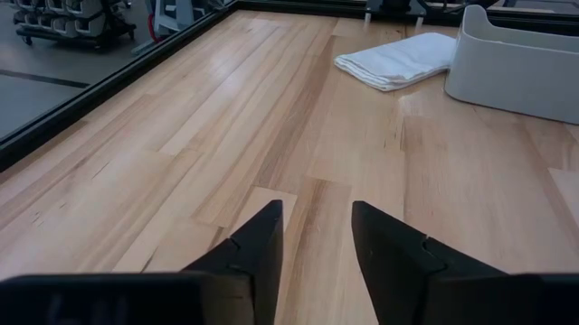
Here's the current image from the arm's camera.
depth from camera for the point at x=516, y=204
Give it in m. Digits only. 0.257
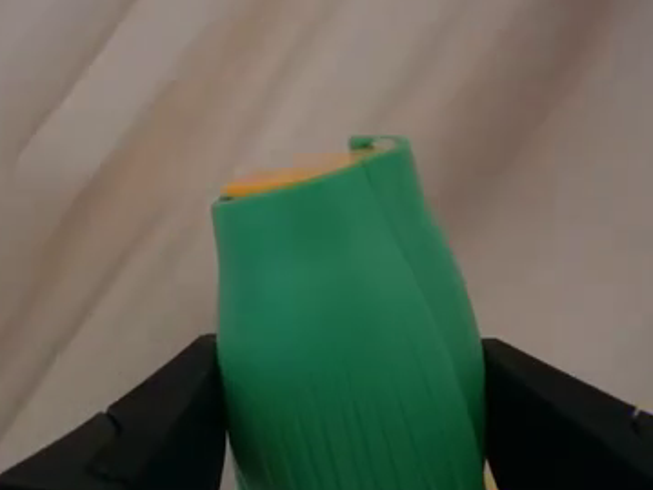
depth from camera for the point at x=408, y=359
Give it in m. Digits only. 0.080
